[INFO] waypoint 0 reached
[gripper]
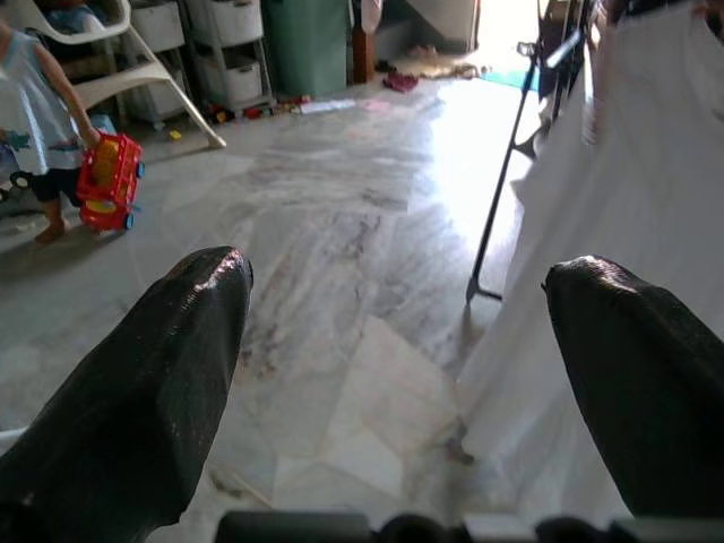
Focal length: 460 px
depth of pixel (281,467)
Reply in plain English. The depth of pixel (281,467) is 88.7 centimetres.
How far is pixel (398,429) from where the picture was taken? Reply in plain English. From the viewpoint of this photo, pixel (398,429) is 93.6 centimetres away.
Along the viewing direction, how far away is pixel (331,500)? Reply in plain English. The camera sees pixel (331,500) at a depth of 83.9 centimetres.
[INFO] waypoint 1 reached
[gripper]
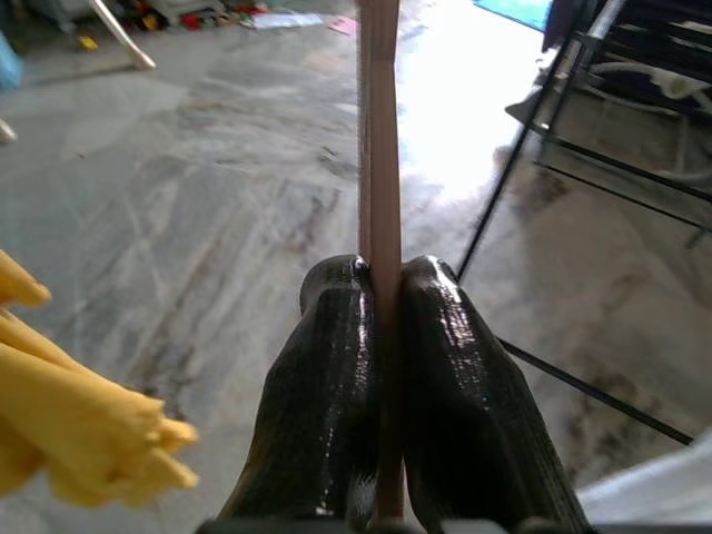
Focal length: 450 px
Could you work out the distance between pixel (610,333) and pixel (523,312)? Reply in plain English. The straight-line distance between pixel (610,333) and pixel (523,312) is 18.5 centimetres.
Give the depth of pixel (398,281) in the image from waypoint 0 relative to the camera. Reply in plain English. Pixel (398,281) in the image from waypoint 0 is at a depth of 127.8 centimetres.
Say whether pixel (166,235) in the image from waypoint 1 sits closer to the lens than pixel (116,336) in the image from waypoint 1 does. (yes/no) no
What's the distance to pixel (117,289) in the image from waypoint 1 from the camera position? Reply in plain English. The distance from the camera to pixel (117,289) in the image from waypoint 1 is 96.4 centimetres.
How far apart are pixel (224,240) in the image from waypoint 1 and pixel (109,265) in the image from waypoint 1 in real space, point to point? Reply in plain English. In the real scene, pixel (224,240) in the image from waypoint 1 and pixel (109,265) in the image from waypoint 1 are separated by 25.0 centimetres, point to point.
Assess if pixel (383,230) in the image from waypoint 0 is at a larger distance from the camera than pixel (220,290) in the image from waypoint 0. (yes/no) yes
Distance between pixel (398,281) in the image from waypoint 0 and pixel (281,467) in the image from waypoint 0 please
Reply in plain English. The 3D distance between pixel (398,281) in the image from waypoint 0 and pixel (281,467) in the image from waypoint 0 comes to 58.1 centimetres.
